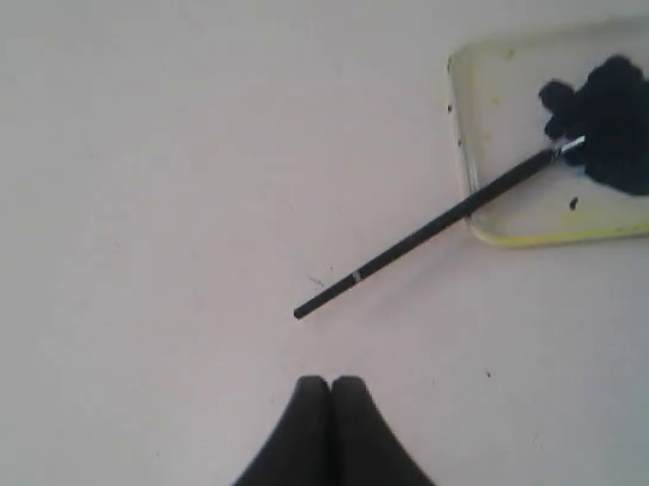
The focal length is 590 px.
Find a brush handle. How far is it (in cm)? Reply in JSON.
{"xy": [538, 161], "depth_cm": 48.1}
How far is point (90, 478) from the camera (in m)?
0.46
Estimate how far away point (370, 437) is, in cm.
9.2
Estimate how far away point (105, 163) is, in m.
0.56
